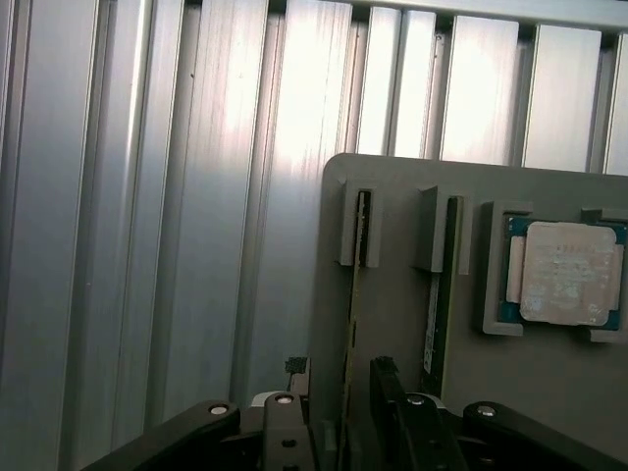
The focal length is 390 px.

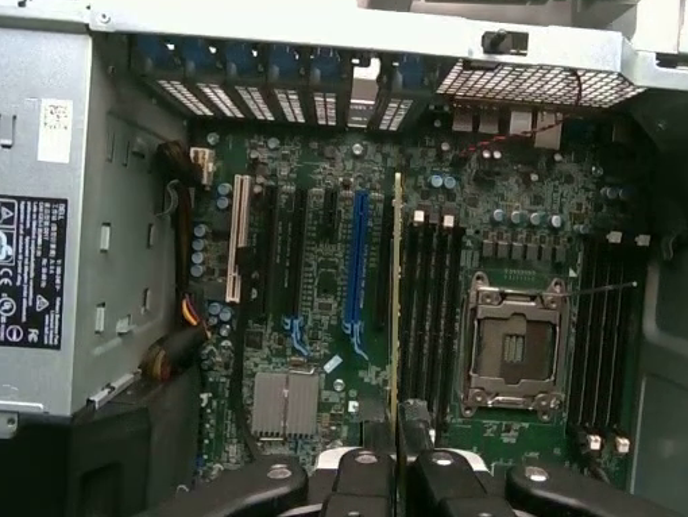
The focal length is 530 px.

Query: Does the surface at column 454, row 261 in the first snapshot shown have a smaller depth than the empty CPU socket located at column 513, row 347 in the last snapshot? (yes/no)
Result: yes
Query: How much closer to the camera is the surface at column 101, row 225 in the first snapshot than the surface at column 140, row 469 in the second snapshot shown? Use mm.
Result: 75 millimeters
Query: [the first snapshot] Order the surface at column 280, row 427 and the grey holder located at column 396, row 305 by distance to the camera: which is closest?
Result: the surface at column 280, row 427
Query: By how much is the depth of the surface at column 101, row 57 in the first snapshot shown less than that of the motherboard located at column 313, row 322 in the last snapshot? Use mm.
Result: 192 millimeters
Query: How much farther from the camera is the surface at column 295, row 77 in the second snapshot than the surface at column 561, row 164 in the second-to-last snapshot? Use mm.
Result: 75 millimeters
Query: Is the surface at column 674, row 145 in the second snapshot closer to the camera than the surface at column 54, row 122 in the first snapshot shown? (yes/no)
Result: no
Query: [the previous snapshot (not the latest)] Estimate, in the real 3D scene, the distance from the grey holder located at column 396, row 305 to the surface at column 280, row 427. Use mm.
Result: 100 millimeters
